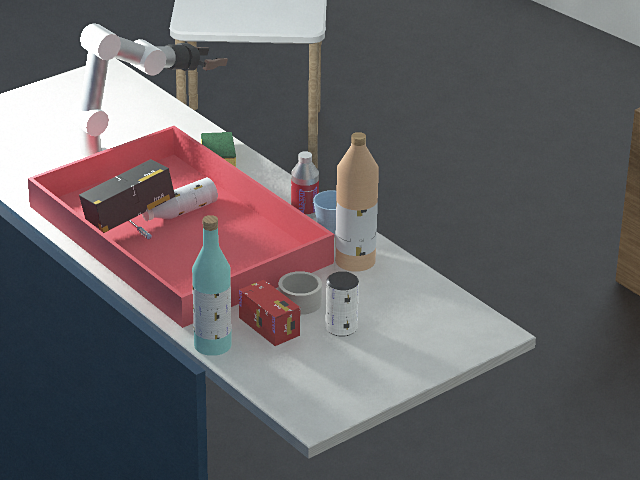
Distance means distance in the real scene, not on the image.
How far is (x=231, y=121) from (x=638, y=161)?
1.462 m

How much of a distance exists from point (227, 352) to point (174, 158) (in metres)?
0.787

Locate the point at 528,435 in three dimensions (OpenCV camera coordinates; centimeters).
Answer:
(50.4, 47.2, 474.2)

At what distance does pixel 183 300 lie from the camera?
13.159 feet

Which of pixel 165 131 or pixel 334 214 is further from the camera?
pixel 165 131

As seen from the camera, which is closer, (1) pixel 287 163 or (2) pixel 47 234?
(2) pixel 47 234

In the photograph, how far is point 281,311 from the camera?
3.973 metres

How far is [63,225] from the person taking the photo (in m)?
4.331

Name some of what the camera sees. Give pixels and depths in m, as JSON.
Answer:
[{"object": "bottle", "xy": [304, 185], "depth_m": 4.355}]

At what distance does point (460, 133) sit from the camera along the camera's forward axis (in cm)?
598.8

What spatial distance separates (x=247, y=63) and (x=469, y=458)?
6.886 feet

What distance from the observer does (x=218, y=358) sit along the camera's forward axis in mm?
3956

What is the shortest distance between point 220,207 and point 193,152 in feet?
0.627

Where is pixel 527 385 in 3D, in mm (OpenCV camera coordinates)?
(519, 364, 4912)

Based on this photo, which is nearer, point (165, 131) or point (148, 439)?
point (148, 439)

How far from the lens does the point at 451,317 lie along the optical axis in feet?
13.417

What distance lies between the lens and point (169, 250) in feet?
14.061

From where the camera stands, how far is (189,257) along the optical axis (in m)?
4.263
